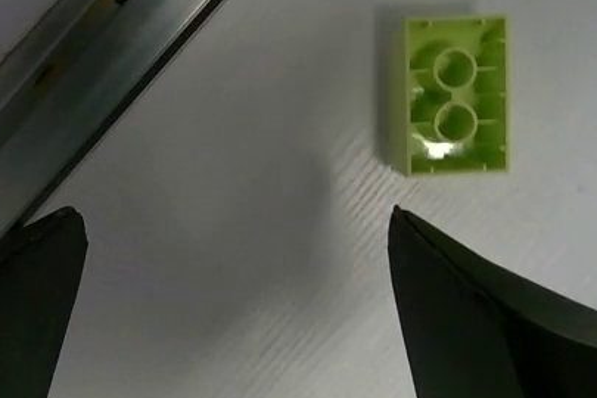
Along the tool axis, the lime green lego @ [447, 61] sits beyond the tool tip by 54 millimetres.
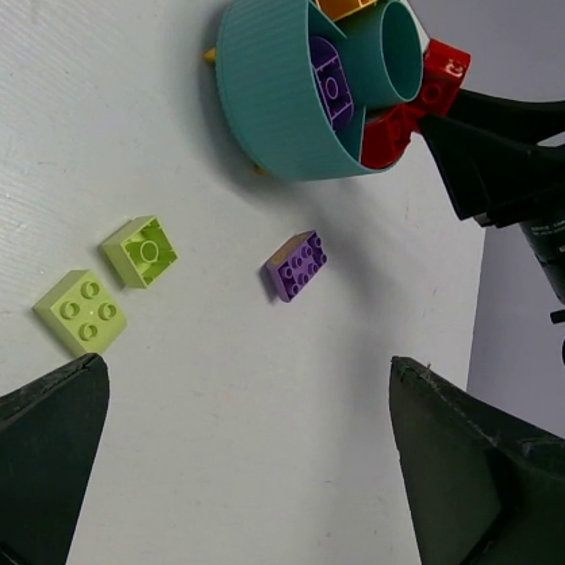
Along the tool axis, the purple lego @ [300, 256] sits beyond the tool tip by 225 millimetres.
